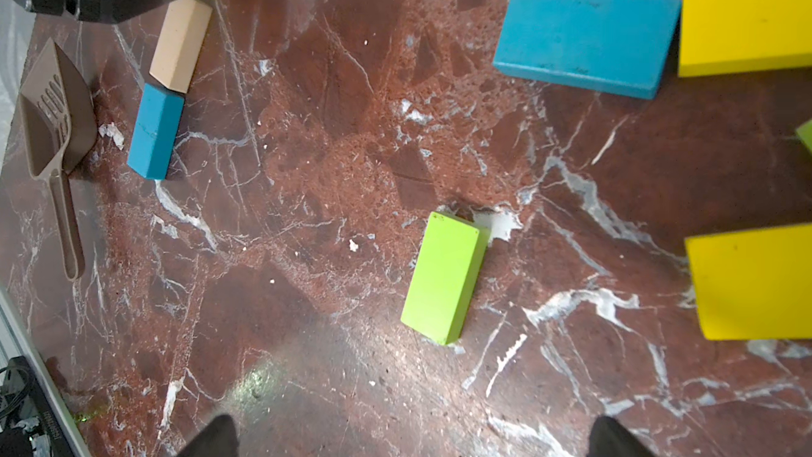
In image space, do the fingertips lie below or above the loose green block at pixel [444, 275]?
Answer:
below
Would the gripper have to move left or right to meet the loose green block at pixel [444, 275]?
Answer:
right
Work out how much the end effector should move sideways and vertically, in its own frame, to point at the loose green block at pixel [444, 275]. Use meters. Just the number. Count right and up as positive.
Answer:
(0.013, -0.020)
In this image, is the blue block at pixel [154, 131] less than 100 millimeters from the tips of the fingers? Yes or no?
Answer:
no
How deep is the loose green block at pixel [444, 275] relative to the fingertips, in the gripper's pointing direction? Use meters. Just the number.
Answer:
0.083
